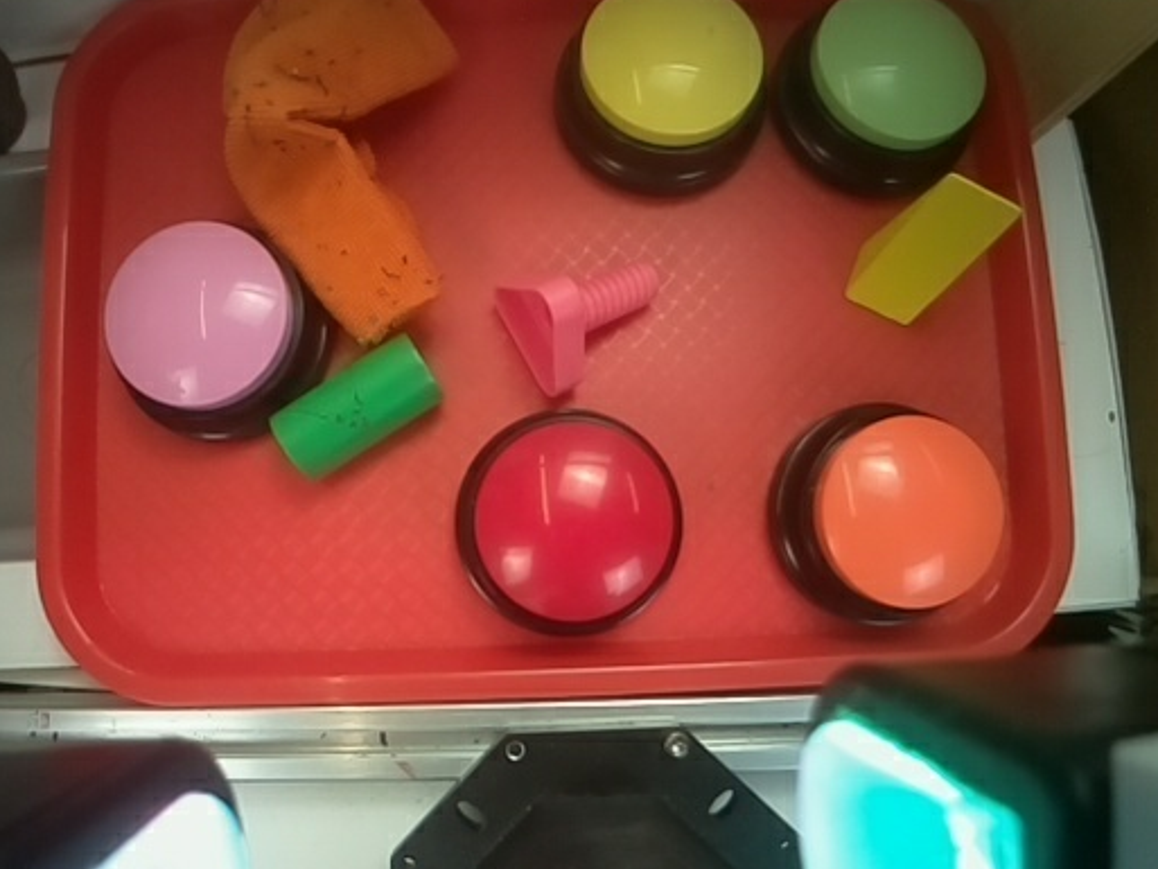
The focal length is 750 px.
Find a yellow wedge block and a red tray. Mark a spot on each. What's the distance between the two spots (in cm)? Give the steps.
Yellow wedge block: pixel (931, 249), depth ≈ 27.5 cm
Red tray: pixel (120, 619), depth ≈ 30.0 cm
Gap in the image plane ≈ 35.1 cm
Depth gap = 30.0 − 27.5 = 2.5 cm
Total distance = √(gap in the image plane² + depth gap²) = √(35.1² + 2.5²) = 35.2 cm
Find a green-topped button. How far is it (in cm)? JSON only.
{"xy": [895, 68], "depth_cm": 28.1}
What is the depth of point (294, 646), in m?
0.30
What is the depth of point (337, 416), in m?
0.29
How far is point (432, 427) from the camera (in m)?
0.31
